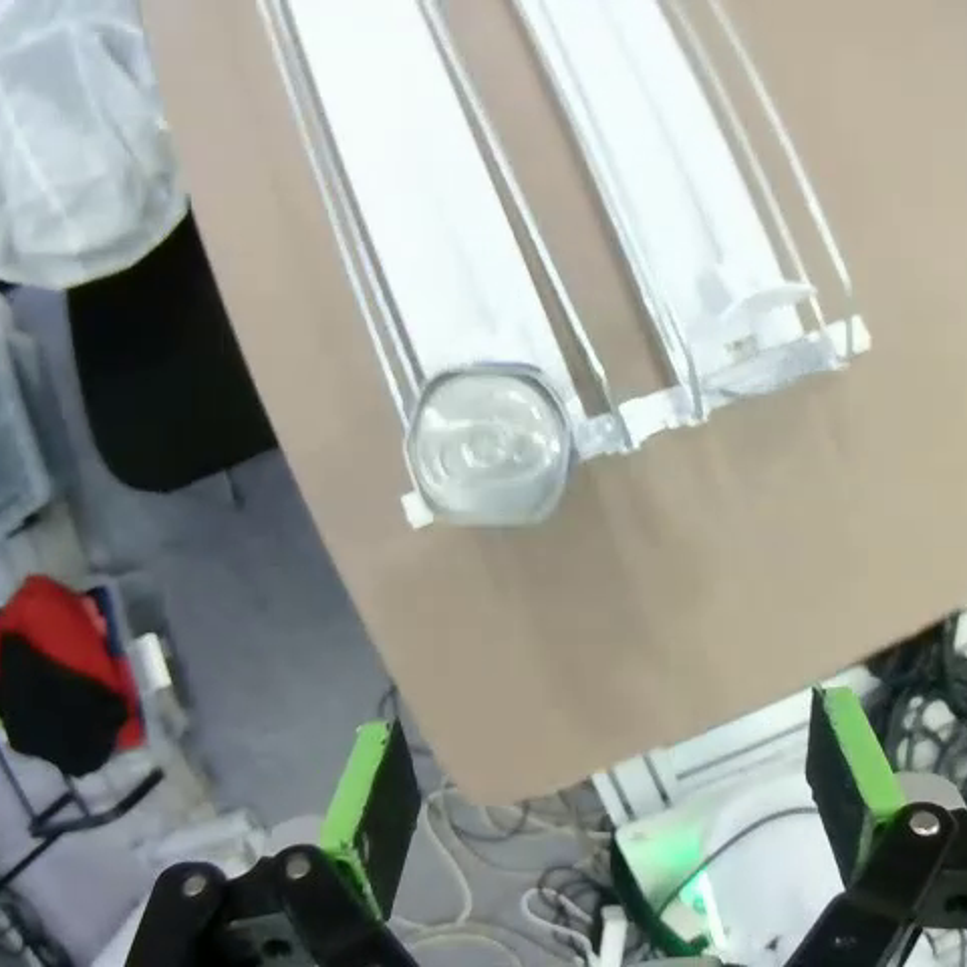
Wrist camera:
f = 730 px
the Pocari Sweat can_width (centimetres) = 5.0
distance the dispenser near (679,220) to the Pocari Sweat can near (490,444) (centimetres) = 18.7
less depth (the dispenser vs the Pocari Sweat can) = Pocari Sweat can
